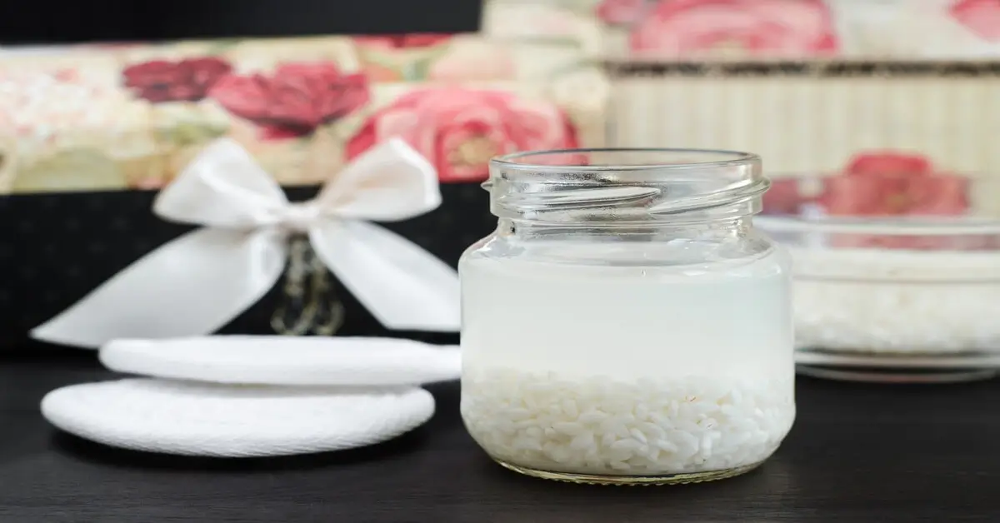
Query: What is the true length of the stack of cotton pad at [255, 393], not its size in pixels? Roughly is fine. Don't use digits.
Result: eight centimetres
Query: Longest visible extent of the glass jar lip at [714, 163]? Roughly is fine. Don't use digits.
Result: five centimetres
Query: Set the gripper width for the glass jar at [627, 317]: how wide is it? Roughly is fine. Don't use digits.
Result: six centimetres
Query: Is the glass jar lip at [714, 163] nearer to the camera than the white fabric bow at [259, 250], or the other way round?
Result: the glass jar lip
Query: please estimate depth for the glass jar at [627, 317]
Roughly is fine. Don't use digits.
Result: twenty-six centimetres
